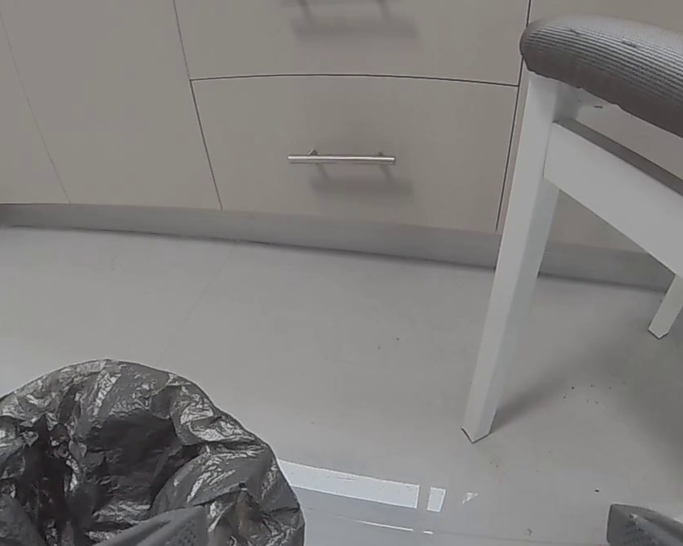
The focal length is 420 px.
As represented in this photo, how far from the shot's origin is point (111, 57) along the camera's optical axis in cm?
58.3

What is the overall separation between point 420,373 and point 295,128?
387 mm

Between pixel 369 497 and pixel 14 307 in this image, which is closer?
pixel 369 497

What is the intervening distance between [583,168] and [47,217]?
117.1 centimetres

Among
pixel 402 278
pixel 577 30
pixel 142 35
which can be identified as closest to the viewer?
pixel 577 30

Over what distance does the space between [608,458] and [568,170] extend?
0.399 metres

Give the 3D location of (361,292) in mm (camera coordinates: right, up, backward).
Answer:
(32, -32, -704)

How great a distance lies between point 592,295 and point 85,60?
3.035ft

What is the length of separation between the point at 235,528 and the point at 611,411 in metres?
0.505

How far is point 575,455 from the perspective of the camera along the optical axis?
0.438 metres

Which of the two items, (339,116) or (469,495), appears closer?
(469,495)

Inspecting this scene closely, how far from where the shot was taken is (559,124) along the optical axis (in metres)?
0.228

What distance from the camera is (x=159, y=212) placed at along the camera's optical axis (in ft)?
2.813

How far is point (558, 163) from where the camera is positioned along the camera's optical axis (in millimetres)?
237

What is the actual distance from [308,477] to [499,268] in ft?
1.072

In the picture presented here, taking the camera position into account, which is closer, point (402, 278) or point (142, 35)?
point (142, 35)

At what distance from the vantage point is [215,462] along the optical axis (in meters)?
0.223

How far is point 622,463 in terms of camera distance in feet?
1.371

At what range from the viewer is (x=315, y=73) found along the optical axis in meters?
0.532

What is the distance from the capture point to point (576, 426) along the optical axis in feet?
1.539

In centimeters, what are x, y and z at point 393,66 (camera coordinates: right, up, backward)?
(6.0, 25.8, -49.9)

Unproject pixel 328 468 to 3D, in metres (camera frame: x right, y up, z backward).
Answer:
(-0.019, -0.230, -0.471)

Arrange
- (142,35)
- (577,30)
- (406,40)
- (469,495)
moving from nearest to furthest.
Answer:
(577,30), (469,495), (406,40), (142,35)
